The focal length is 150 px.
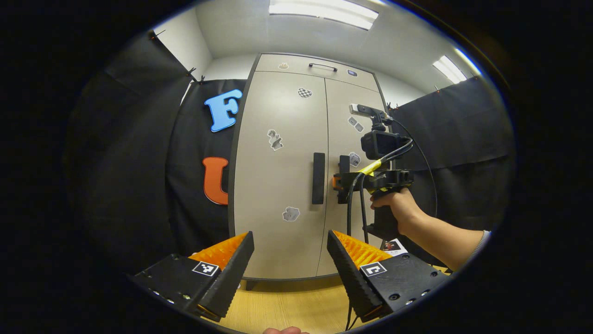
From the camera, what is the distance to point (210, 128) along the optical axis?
2.429 feet

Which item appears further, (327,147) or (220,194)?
(220,194)

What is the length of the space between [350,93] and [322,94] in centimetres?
11.2

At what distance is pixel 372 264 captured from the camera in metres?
0.066

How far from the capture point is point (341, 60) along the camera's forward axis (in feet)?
4.873

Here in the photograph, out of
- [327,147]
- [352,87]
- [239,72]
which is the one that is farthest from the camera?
[239,72]

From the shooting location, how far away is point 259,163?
355 millimetres

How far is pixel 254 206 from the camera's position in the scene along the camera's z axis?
34.6 centimetres

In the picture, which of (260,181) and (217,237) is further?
(217,237)

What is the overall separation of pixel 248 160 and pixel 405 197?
0.344 meters

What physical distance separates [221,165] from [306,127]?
578 millimetres

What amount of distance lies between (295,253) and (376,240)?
26.7cm

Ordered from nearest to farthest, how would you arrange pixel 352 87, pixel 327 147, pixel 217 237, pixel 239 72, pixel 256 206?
1. pixel 256 206
2. pixel 327 147
3. pixel 352 87
4. pixel 217 237
5. pixel 239 72

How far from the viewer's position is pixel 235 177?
1.121ft

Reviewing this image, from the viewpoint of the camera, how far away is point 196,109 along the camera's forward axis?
70.7 centimetres

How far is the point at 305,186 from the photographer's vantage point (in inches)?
14.53

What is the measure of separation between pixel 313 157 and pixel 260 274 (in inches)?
16.72

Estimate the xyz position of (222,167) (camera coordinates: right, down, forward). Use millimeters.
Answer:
(-400, -8, 745)

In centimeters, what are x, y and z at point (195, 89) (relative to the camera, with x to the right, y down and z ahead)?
(-68.5, -62.1, 70.4)

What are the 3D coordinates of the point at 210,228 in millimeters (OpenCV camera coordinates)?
(-474, 374, 670)

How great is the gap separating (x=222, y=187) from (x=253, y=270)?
0.532 metres

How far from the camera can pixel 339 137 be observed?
0.394 meters

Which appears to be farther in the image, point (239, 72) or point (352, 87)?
point (239, 72)
